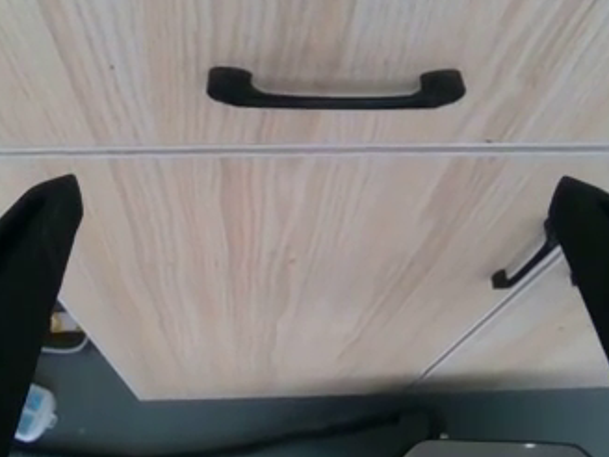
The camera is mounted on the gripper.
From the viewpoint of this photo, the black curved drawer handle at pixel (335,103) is 0.291 metres away.
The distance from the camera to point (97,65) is 0.278 metres.
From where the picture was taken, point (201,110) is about 0.312 metres away.
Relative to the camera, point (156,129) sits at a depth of 0.323 metres.
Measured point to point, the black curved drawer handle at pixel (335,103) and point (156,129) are 0.098 metres apart.
